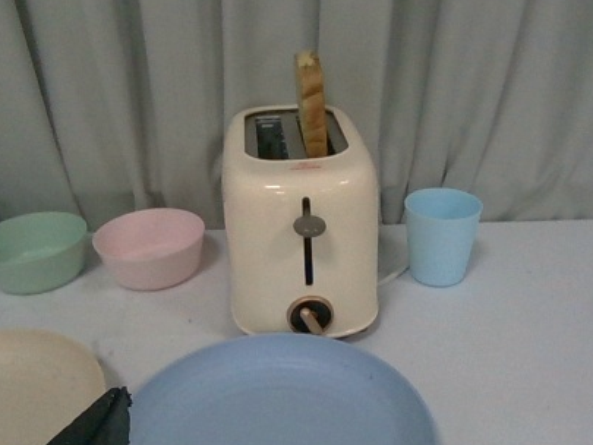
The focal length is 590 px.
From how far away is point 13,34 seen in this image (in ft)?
1.932

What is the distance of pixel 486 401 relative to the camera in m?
0.451

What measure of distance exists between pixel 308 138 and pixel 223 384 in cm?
22.2

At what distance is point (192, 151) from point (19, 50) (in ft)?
0.651

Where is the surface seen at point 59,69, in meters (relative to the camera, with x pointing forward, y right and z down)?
(0.615, -0.247, -0.159)

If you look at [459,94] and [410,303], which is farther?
[459,94]

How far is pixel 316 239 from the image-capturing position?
1.514 ft

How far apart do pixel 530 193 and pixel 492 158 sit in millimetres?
75

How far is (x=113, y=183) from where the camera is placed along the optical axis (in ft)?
2.254

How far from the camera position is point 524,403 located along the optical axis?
44.9 centimetres

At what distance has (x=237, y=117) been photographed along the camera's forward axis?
0.605 m

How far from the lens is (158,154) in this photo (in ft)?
2.176

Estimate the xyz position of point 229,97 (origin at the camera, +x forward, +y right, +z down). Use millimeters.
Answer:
(623, -71, -131)

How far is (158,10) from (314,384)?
38.3cm

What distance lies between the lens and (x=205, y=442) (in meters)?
0.414

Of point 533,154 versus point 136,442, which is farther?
point 533,154

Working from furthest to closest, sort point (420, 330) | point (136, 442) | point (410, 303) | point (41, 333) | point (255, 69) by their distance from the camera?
point (255, 69), point (410, 303), point (420, 330), point (41, 333), point (136, 442)

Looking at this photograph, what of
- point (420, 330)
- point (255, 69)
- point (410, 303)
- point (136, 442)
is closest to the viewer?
point (136, 442)

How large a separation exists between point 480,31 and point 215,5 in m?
0.264

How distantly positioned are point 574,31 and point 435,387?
399mm

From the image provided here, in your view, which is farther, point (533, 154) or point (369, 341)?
point (533, 154)

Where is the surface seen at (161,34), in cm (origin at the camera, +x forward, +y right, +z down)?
(58.9, -13.3, -18.6)

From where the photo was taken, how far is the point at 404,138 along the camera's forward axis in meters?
0.657
